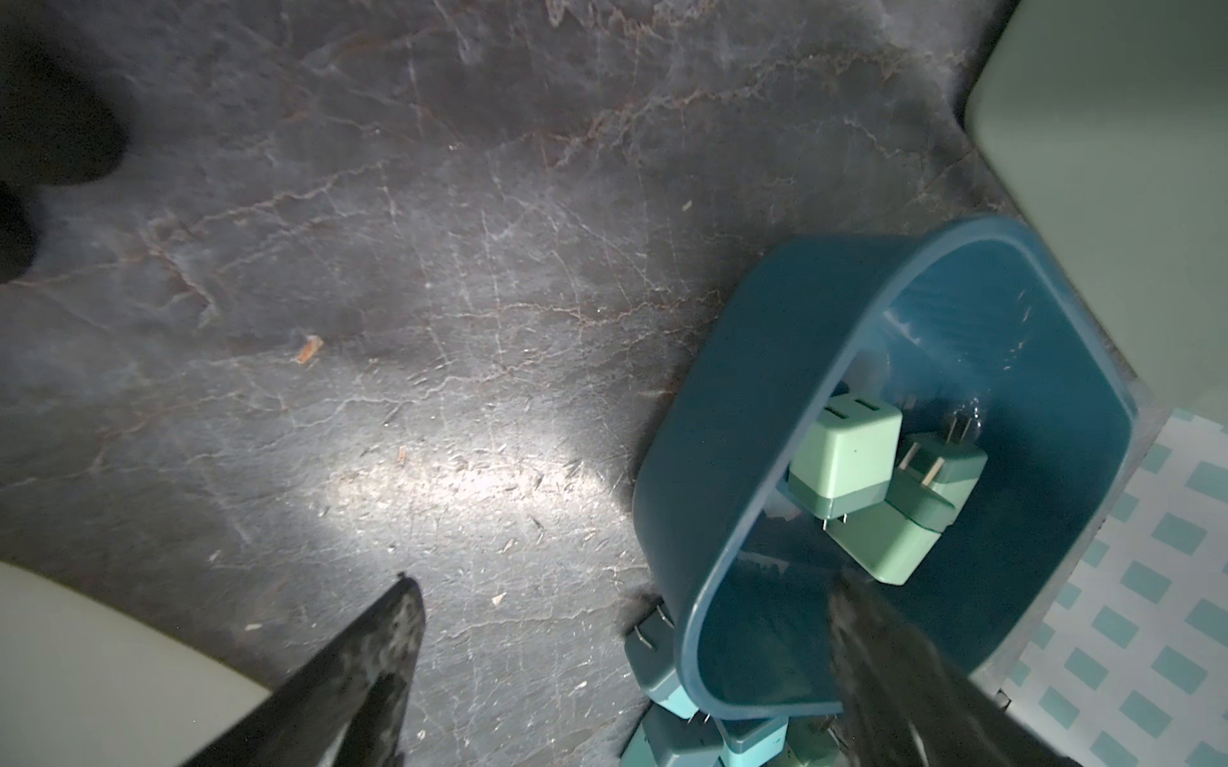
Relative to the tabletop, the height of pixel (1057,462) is 4.4 cm.
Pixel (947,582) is 3.3 cm above the tabletop.
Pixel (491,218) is 0.0 cm above the tabletop.
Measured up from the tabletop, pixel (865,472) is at 2.8 cm.
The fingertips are 7.0 cm off the tabletop.
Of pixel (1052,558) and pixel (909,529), pixel (1052,558) is higher.
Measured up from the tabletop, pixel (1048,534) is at 5.5 cm.
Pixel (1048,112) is 3.4 cm above the tabletop.
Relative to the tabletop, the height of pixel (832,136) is 0.0 cm.
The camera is 13.3 cm above the tabletop.
